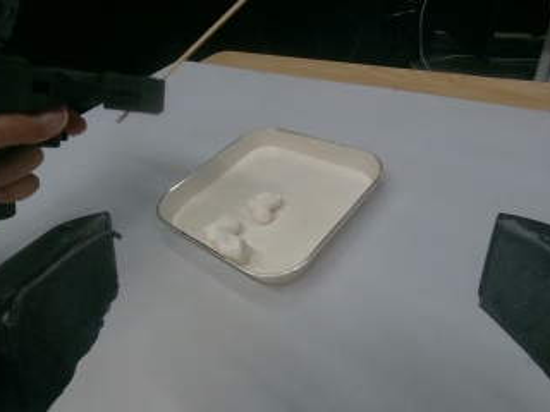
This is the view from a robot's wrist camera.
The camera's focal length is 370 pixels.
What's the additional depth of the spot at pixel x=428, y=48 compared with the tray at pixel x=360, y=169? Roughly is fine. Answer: The spot at pixel x=428, y=48 sits 148 centimetres further back.
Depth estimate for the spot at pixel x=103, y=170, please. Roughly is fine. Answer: About 41 centimetres.
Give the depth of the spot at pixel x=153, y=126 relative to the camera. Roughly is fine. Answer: About 47 centimetres from the camera.
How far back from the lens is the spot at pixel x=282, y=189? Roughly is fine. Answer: I'd estimate 33 centimetres.
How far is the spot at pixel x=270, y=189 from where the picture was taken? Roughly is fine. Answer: I'd say 33 centimetres.
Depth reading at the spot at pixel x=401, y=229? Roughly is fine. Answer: Looks like 27 centimetres.
